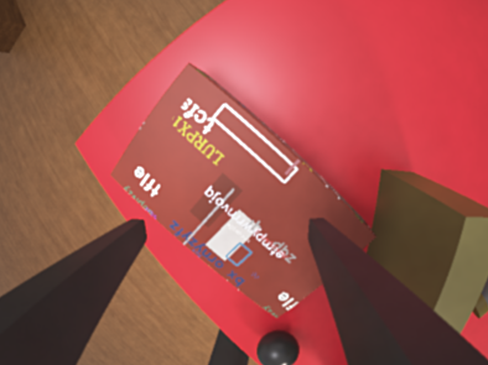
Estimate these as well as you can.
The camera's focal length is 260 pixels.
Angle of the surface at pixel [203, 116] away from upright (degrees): 90
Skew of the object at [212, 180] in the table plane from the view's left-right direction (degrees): 41
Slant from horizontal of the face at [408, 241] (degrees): 90
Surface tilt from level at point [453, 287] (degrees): 0
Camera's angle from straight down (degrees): 15
